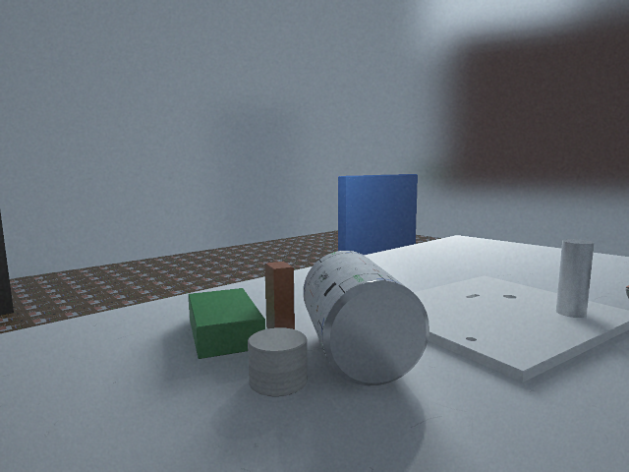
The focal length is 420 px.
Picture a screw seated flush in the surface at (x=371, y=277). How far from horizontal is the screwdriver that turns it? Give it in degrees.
88
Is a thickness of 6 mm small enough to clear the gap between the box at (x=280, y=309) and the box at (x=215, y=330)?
Yes.
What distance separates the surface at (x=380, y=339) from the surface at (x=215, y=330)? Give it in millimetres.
132
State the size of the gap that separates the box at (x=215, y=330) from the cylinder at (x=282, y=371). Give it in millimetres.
35
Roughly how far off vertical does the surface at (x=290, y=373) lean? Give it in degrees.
0
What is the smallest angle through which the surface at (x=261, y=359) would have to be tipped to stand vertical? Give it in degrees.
0
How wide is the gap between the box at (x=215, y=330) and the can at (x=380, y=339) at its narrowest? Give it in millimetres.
36
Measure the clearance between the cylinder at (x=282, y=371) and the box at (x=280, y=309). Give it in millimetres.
56
